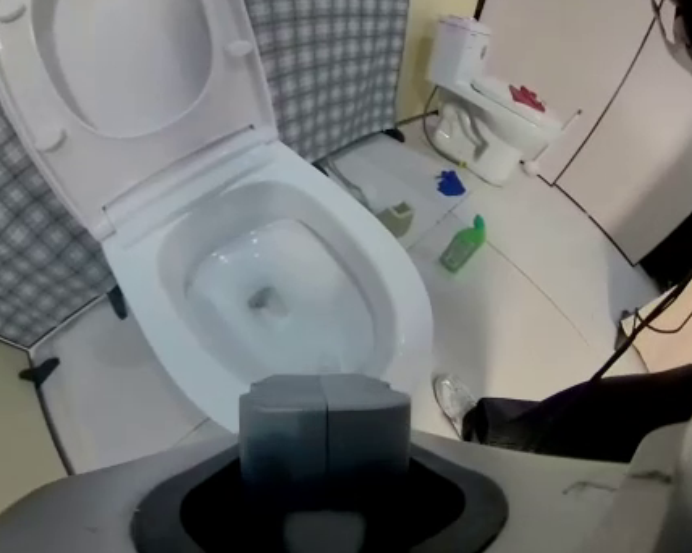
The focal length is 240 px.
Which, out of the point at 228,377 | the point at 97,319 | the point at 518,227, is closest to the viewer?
the point at 228,377

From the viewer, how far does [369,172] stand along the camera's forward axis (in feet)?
3.505

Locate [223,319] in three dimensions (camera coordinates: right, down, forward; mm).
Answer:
(-222, 77, 405)

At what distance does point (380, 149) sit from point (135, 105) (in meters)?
1.105

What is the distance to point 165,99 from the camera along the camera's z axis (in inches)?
10.94

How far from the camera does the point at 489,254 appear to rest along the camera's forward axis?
0.911m

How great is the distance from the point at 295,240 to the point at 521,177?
4.807 ft

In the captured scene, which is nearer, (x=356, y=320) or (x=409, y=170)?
(x=356, y=320)

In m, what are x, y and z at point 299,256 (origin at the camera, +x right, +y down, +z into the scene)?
(-0.090, -0.041, 0.476)

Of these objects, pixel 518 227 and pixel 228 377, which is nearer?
pixel 228 377

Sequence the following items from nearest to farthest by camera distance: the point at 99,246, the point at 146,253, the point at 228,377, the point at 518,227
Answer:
the point at 228,377
the point at 146,253
the point at 99,246
the point at 518,227

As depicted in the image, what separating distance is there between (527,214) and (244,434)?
143.7 cm

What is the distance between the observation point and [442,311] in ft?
2.498

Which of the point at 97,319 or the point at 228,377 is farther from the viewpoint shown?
the point at 97,319

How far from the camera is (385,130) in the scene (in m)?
1.210

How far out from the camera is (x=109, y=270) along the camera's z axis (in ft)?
1.812

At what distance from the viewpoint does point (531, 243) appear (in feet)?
3.237

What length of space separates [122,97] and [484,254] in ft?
3.625

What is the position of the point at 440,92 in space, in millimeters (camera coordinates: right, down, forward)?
(501, -926, 1078)

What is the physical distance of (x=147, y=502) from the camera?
0.108 ft

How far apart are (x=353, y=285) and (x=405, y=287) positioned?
14.8 cm

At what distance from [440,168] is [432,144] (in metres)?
0.208

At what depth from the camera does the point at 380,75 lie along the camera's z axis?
0.895 meters
